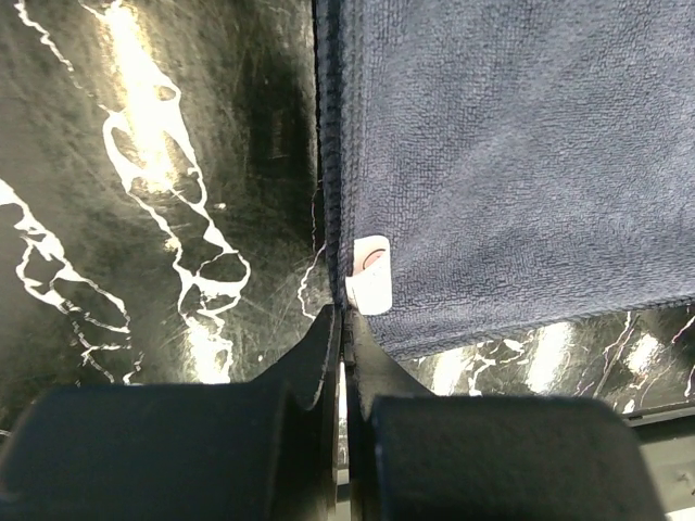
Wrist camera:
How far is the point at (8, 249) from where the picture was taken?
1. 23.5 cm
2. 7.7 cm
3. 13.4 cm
3.

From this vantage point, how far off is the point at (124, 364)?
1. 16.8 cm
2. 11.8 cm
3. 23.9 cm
1.

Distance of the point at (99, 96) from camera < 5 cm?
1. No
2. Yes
1.

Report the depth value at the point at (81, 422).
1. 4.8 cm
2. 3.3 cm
2.

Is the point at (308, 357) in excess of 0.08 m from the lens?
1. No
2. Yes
2.

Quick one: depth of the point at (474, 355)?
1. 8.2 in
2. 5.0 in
1.

